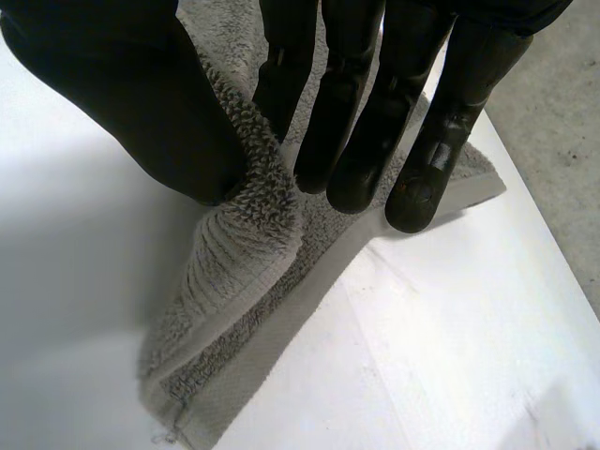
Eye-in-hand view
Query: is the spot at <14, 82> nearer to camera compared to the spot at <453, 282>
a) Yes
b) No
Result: a
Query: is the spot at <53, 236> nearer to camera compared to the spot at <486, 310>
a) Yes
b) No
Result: a
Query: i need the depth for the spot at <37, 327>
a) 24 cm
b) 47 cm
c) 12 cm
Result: c
